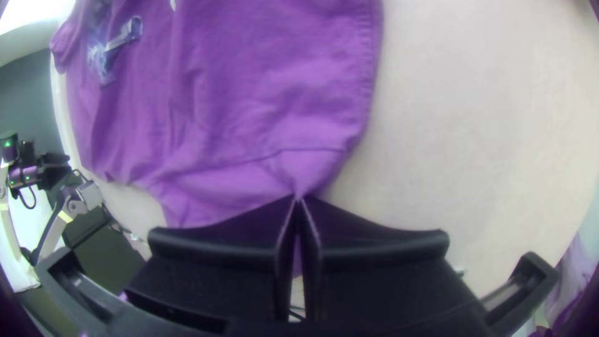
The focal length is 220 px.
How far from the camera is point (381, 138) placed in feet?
0.365

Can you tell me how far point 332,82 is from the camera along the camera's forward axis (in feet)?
0.330

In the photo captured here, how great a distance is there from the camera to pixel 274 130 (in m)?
0.120

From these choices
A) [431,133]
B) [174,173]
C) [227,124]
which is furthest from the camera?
[174,173]

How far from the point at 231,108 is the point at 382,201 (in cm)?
11.0

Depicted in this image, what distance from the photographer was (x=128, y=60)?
15.0cm

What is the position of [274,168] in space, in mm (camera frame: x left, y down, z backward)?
(15, 14, -123)

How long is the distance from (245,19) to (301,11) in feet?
0.106

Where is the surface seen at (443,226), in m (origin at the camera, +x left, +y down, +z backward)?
(-0.099, 0.058, -0.116)

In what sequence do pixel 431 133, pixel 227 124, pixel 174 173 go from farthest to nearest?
pixel 174 173 → pixel 227 124 → pixel 431 133

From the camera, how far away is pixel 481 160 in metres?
0.094

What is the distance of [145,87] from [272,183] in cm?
14.5

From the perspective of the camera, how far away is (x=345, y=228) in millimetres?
55

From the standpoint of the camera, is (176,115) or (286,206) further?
(176,115)

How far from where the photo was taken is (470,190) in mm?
102

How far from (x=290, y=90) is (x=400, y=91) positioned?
0.057m

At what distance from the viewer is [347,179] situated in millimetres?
127

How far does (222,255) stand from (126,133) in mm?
233

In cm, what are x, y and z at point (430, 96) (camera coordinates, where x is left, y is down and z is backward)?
(-6.8, -2.4, -9.4)

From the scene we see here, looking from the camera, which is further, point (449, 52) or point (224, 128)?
point (224, 128)

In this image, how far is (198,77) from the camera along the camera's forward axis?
12.4cm

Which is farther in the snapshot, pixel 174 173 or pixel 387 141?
pixel 174 173

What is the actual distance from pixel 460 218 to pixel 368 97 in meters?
0.107
